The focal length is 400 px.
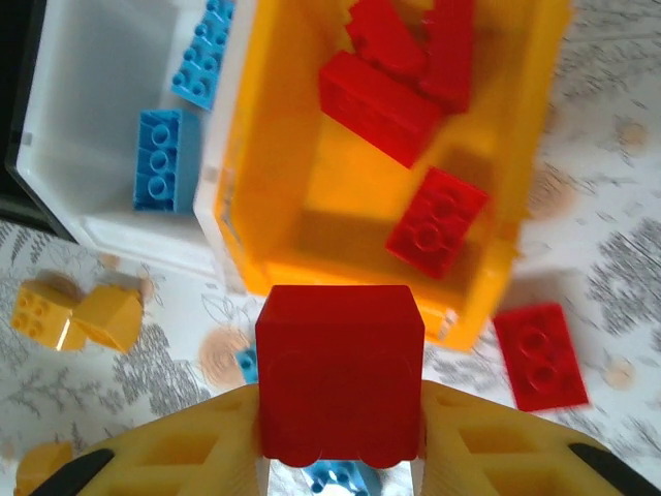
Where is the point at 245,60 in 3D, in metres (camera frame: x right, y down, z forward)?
(-0.037, -0.079, 0.170)

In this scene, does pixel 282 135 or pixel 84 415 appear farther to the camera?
pixel 84 415

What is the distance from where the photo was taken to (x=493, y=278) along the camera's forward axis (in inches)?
5.71

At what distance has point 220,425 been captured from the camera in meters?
0.071

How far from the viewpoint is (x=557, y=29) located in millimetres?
139

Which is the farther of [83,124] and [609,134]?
[83,124]

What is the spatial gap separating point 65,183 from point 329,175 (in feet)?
0.477

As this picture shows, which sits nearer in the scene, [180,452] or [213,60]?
[180,452]

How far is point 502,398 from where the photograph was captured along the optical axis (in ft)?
0.696

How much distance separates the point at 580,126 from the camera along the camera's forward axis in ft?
0.671

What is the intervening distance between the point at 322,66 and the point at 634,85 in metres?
0.157

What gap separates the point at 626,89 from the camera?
19.9 cm

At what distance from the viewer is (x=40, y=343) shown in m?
0.306

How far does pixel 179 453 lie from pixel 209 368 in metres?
0.203

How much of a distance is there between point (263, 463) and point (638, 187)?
0.702 feet

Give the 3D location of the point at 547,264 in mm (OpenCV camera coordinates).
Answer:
(111, 8, 207)

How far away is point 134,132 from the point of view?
25.4 cm

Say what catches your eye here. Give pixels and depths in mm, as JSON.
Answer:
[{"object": "loose red brick", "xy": [539, 355], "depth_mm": 190}, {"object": "held red brick", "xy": [339, 362], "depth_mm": 77}, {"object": "orange bin", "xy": [241, 176], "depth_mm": 174}, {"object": "white bin", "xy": [94, 62], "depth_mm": 222}]
